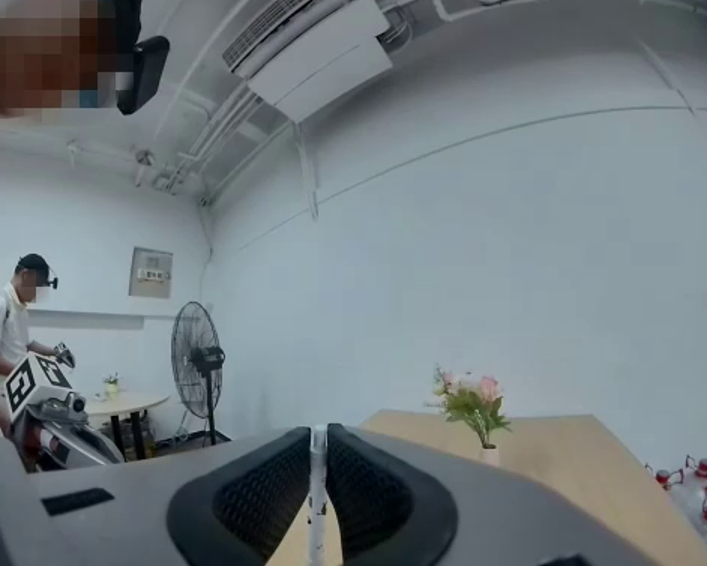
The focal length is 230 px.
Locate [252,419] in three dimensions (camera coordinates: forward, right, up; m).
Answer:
(1.647, -0.870, -1.203)

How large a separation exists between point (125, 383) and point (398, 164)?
10.108 ft

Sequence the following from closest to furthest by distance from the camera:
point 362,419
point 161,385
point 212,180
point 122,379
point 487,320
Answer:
point 487,320 < point 362,419 < point 122,379 < point 161,385 < point 212,180

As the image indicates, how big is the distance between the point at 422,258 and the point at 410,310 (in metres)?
0.27

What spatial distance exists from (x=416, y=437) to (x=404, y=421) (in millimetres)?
179

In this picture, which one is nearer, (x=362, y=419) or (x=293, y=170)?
(x=362, y=419)

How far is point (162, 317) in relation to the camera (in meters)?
1.93

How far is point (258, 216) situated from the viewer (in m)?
2.06

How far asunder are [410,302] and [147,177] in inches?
120.69

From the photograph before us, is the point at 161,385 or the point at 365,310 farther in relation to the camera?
the point at 161,385

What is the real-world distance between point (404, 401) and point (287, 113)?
6.980ft

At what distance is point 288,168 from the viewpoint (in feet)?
6.34

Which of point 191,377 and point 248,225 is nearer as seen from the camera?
point 191,377

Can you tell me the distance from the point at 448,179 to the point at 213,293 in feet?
8.18

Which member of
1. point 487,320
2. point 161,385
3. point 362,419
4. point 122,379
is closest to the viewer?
point 487,320

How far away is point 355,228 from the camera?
143.5 centimetres

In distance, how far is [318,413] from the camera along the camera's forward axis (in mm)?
1317

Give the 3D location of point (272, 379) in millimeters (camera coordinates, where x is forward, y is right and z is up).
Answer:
(1595, -628, -752)

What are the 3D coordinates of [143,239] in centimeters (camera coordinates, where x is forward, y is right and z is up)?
(188.3, -228.0, 56.6)

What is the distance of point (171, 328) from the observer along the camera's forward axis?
2.00 m

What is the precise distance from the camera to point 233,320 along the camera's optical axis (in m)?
2.02

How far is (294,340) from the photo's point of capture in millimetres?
1542

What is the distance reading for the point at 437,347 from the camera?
105.2 centimetres
